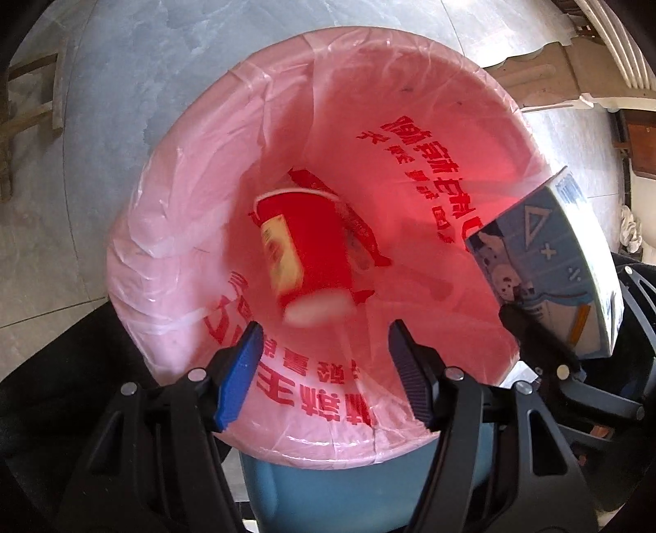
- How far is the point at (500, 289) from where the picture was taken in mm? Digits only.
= 106
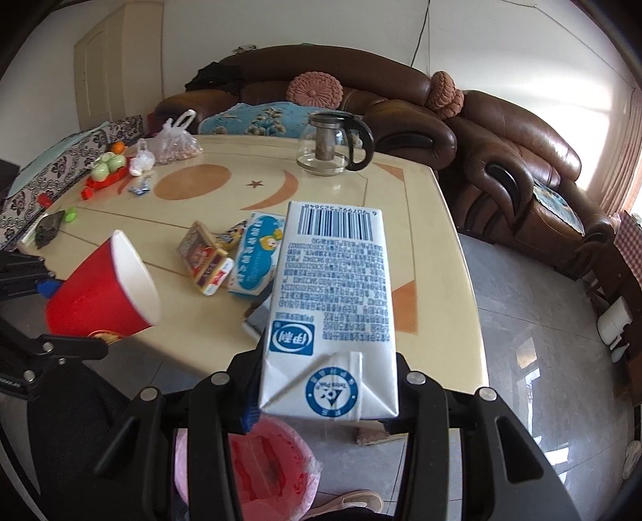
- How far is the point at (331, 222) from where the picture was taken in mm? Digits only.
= 93
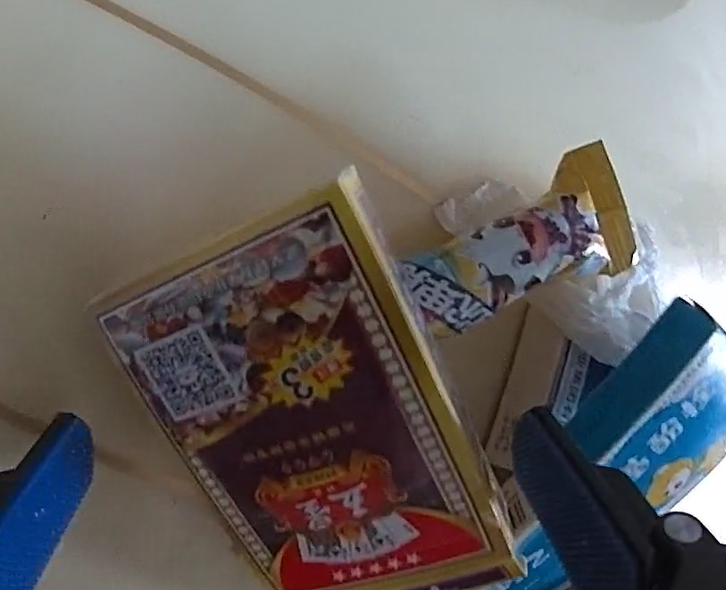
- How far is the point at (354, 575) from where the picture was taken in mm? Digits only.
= 114
